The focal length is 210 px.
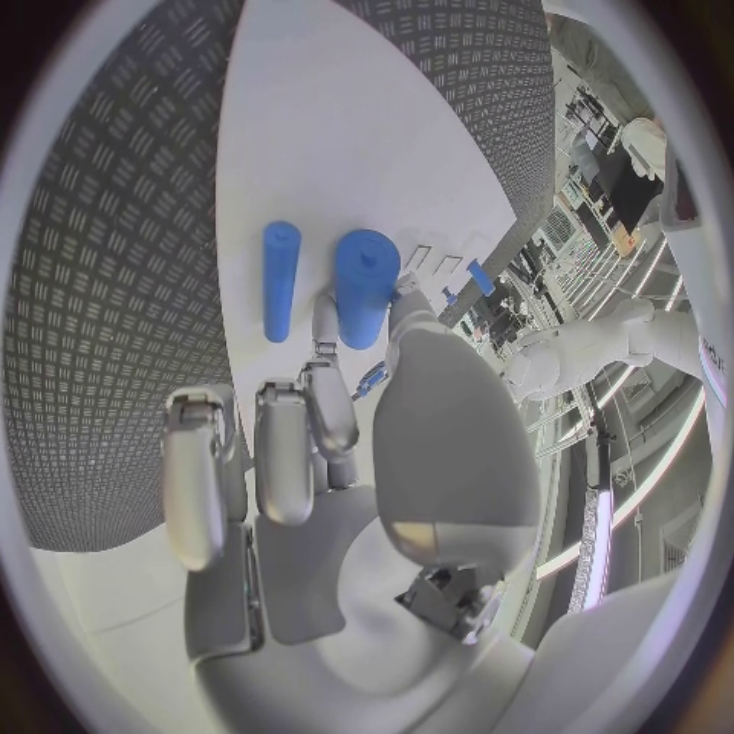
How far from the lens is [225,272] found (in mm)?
73

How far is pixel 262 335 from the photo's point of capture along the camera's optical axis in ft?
0.39

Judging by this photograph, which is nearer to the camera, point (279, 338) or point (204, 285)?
point (204, 285)

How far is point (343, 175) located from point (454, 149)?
0.07 metres

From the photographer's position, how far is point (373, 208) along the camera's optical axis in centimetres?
9.5

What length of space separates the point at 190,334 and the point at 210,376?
0.132 ft

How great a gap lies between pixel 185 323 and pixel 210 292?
18 mm

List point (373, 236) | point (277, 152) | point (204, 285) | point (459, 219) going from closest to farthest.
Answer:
point (277, 152)
point (204, 285)
point (373, 236)
point (459, 219)

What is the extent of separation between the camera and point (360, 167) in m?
0.07

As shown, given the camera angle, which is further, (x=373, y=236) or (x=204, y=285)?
(x=373, y=236)

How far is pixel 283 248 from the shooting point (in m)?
0.07

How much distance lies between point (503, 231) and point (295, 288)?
328mm

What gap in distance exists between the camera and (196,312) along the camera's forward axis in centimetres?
7.8

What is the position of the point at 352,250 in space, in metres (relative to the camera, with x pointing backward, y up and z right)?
(-0.096, 0.046, -0.004)

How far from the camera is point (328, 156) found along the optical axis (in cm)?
6.2

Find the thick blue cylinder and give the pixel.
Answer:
(366, 285)

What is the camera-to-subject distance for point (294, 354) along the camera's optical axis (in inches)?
6.19

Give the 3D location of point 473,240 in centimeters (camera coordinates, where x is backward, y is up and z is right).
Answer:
(-19.8, 11.5, 13.0)
